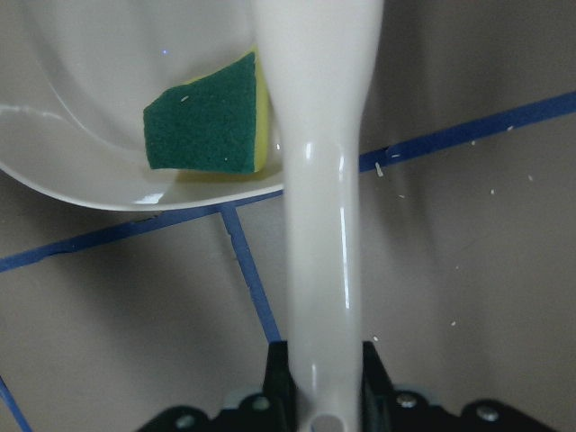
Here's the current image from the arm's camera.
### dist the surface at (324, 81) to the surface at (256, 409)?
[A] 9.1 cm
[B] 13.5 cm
[A] 9.1 cm

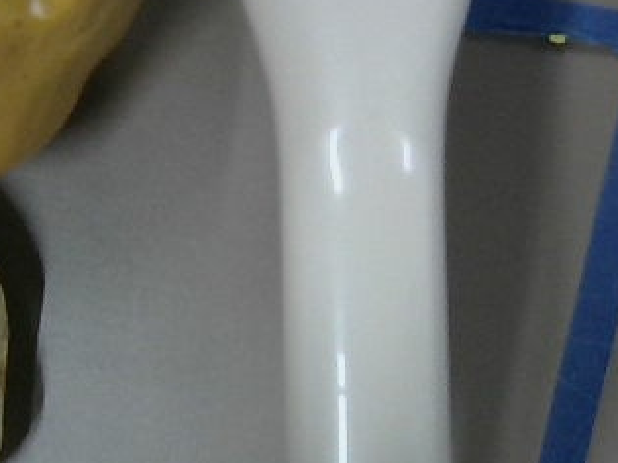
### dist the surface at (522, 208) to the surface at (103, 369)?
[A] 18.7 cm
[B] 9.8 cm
[B] 9.8 cm

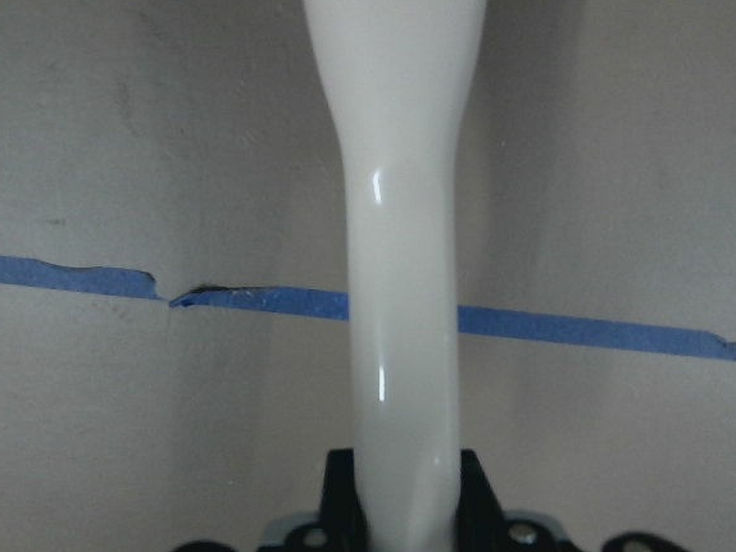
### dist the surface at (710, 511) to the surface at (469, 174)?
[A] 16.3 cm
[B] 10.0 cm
[A] 16.3 cm

